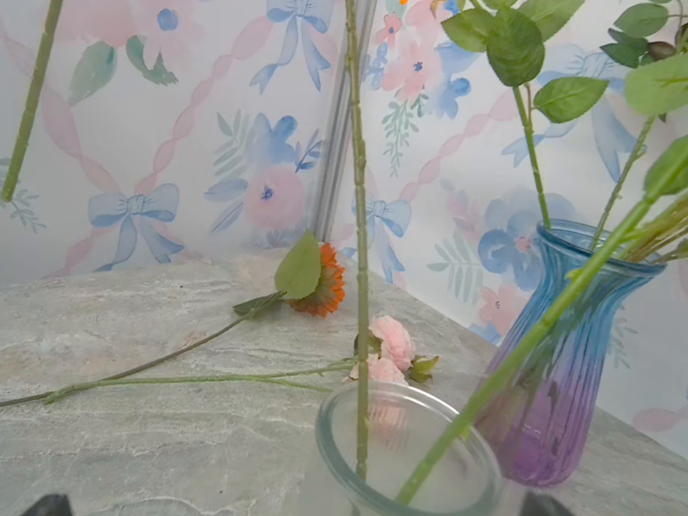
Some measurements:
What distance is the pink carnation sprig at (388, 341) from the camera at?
554 millimeters.
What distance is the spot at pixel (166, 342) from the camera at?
535 millimeters.
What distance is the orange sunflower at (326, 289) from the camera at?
657 millimeters.
